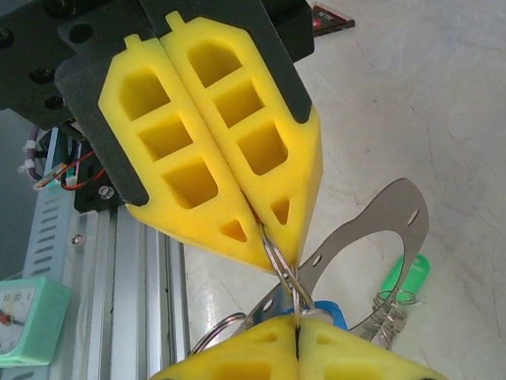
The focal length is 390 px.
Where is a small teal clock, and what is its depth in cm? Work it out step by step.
Location: (24, 310)
Edge pixels: (26, 279), (26, 365)
Size in the image = 365 − 279 = 86 px
True size ≈ 6.3 cm
Distance from the camera = focal length × true size / size in the image = 390 × 6.3 / 86 = 28.6 cm
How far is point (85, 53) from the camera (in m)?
0.092
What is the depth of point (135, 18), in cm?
9.5
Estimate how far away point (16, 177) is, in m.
0.411
